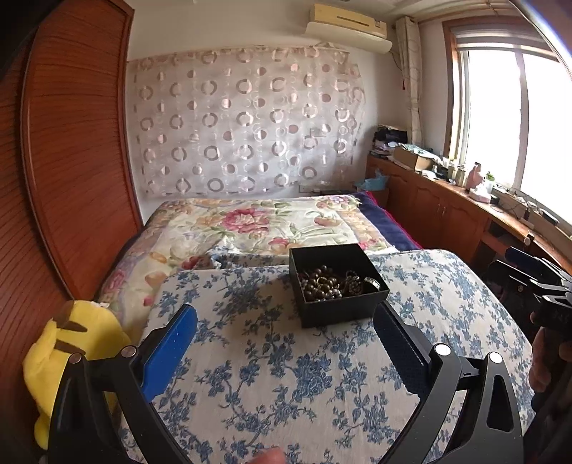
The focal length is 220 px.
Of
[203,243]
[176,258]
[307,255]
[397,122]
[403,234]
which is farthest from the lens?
[397,122]

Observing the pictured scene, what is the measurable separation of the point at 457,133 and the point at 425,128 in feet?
1.208

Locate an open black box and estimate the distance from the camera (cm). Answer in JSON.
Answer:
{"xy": [336, 312], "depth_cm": 29.1}

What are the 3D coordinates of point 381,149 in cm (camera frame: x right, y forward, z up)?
(98.9, 197.9, 97.3)

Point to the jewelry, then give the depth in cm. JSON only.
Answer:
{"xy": [322, 286], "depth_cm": 32.0}

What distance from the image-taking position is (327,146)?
79.80 inches

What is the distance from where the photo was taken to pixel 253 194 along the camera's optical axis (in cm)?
217.0

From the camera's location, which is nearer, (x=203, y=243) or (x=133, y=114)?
(x=203, y=243)

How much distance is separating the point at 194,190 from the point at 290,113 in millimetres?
1195

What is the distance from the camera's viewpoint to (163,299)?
0.333 metres

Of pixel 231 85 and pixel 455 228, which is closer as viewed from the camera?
pixel 455 228

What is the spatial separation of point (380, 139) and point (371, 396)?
2345 millimetres

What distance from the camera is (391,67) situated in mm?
1617

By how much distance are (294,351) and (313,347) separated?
0.089 ft

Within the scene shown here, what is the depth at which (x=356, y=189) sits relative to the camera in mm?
2114

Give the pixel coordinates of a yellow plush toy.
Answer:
[57, 361]

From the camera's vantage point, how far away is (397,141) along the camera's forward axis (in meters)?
1.844

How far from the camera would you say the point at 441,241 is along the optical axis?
1320 mm

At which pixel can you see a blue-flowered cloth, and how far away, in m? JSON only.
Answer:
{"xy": [272, 375], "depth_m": 0.237}

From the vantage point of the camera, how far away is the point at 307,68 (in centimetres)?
158.4

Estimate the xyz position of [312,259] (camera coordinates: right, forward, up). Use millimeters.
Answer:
(47, 385, -29)
